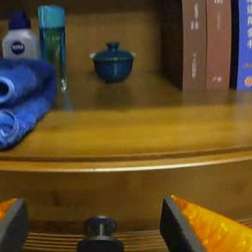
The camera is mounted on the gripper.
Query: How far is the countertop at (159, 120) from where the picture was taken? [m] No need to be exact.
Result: About 0.29 m from the camera.
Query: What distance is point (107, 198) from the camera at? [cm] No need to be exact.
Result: About 22 cm.
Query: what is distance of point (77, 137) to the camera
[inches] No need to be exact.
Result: Maybe 10 in.
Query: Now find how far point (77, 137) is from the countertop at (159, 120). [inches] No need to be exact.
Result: I'd say 3 in.
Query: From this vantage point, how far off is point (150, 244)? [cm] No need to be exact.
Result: Roughly 24 cm from the viewpoint.
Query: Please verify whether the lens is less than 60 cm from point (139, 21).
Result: yes
